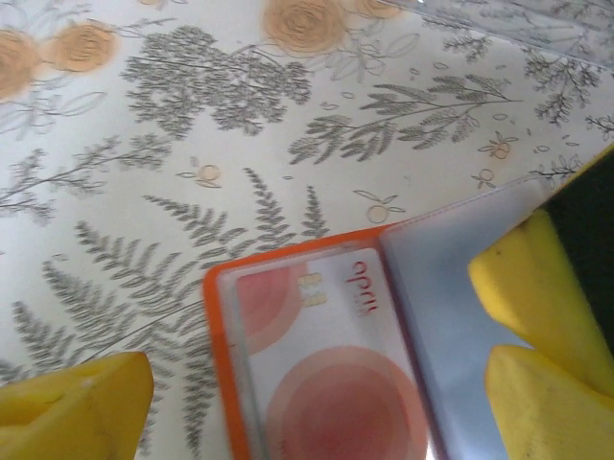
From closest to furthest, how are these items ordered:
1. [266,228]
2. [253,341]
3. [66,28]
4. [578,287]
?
1. [578,287]
2. [253,341]
3. [266,228]
4. [66,28]

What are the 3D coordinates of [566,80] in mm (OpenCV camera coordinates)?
(123, -72, 177)

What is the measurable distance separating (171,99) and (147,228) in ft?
0.20

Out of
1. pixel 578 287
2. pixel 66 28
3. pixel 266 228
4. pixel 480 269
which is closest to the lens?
pixel 578 287

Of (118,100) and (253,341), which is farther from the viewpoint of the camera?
(118,100)

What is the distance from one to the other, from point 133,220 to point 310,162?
0.08m

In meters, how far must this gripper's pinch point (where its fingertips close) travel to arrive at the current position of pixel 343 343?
0.04

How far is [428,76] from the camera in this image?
176mm

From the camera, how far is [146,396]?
0.305 feet

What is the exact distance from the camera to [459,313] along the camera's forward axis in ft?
0.45

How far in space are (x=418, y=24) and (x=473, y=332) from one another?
14.7 centimetres

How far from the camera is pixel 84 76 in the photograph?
17.1 centimetres

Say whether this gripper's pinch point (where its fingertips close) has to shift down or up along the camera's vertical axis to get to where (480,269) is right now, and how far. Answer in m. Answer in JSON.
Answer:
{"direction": "up", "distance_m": 0.025}

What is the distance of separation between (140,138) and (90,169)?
25 millimetres

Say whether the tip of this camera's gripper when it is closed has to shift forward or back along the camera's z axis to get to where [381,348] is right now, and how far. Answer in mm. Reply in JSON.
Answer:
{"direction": "forward", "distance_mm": 37}

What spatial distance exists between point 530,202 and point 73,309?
18.9 cm

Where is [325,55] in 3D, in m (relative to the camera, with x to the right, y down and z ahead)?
(0.007, -0.084, 0.177)

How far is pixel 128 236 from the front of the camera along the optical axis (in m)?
0.15

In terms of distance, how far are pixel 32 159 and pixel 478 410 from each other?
7.99 inches

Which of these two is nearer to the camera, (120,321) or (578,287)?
(578,287)

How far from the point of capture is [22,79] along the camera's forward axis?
170 millimetres

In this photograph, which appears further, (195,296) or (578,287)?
(195,296)

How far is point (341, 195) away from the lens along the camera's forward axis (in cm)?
15.9

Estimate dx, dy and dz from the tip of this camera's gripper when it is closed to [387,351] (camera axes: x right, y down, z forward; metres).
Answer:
(0.025, 0.008, 0.037)

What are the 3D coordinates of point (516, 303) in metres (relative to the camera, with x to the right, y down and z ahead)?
(0.044, 0.015, 0.078)

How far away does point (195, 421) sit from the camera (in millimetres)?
135

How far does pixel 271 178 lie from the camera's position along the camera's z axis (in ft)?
0.53
